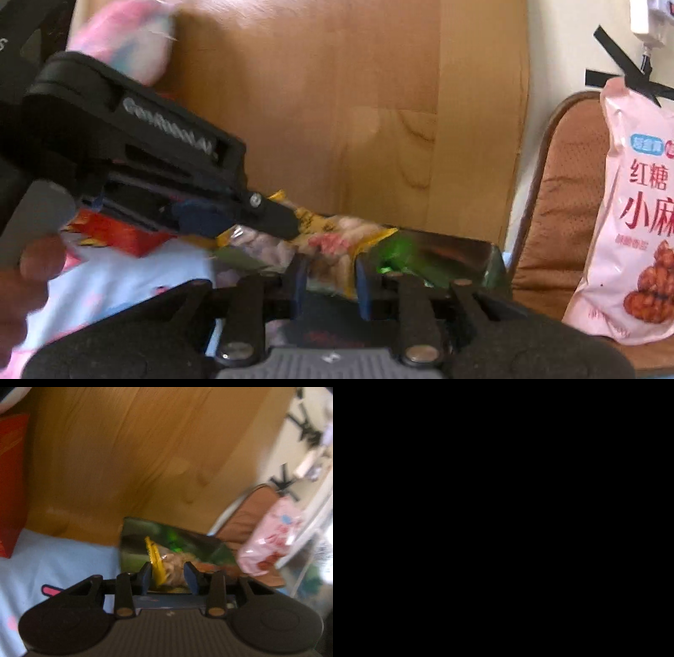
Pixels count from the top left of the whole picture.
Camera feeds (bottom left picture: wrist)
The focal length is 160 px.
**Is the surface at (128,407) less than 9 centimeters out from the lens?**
No

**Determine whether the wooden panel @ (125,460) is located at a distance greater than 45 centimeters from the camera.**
No

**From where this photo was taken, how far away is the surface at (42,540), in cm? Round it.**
19 centimeters

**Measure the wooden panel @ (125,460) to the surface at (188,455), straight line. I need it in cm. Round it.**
10 centimeters

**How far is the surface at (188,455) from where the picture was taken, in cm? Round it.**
22 centimeters

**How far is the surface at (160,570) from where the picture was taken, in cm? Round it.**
15 centimeters

